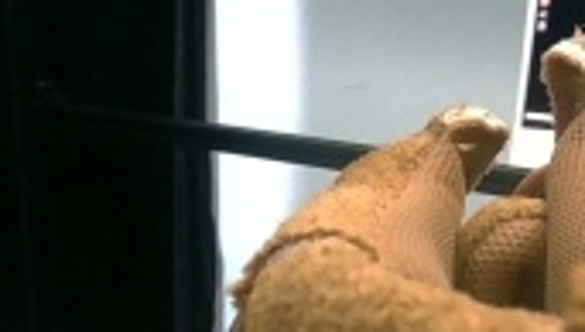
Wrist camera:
Range to point (217, 172) in cm? Tell me briefly.
=> Approximately 188 centimeters.
Now find how far point (354, 87) is from point (217, 172). In cm, please. Tell me briefly.
=> ~42 centimeters
How far away from the viewer does point (415, 124) sit in cm? Tell me briefly.
=> Depth: 165 centimeters.
